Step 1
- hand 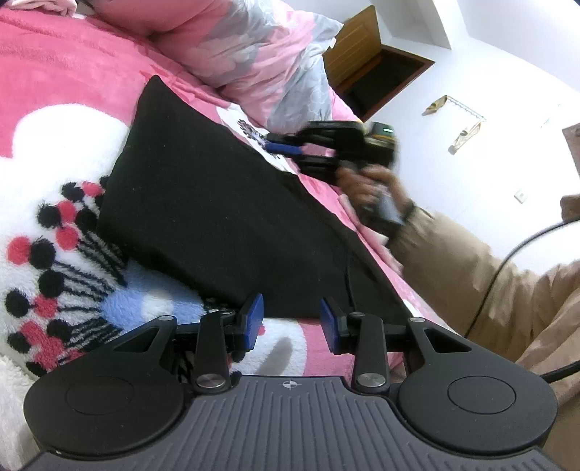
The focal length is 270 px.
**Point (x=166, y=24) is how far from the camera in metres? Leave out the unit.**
0.353

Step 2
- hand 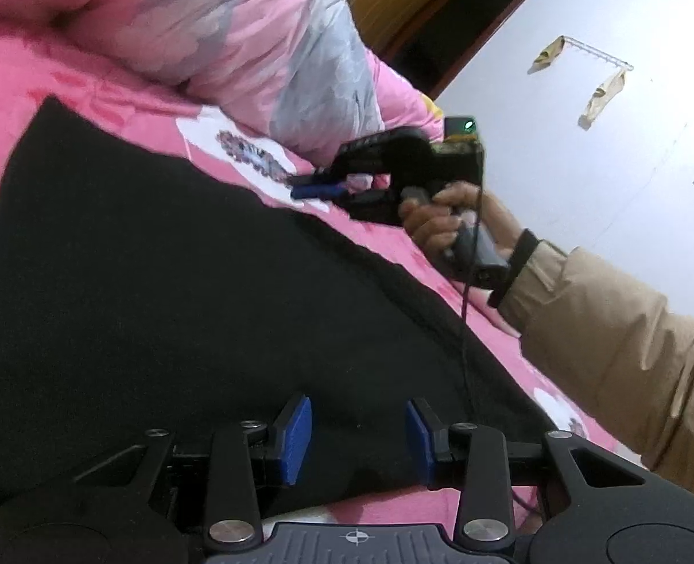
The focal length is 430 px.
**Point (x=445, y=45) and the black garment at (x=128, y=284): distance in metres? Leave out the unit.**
2.761

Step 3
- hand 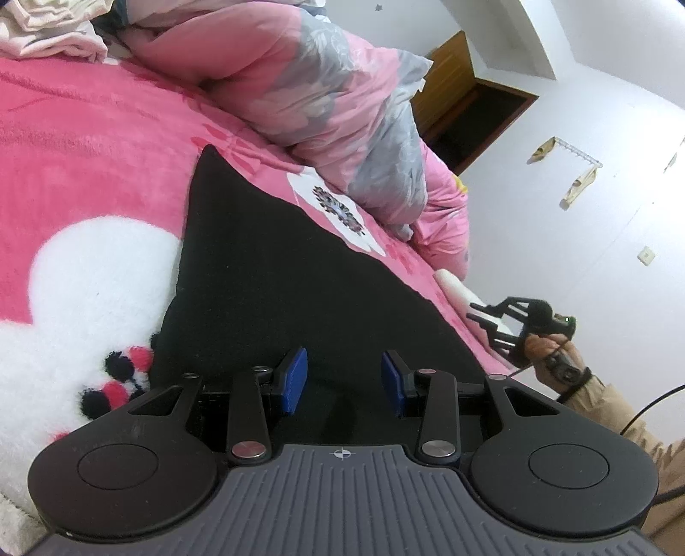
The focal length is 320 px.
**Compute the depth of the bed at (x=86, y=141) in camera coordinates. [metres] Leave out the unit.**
0.135

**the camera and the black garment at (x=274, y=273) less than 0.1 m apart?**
no

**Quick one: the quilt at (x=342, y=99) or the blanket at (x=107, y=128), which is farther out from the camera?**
quilt

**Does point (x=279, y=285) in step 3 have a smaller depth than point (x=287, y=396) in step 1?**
no

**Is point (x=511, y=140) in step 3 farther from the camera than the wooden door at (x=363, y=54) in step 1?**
no

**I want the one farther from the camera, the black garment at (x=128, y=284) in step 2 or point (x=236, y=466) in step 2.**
black garment at (x=128, y=284) in step 2

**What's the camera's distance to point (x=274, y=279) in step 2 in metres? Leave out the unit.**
0.264

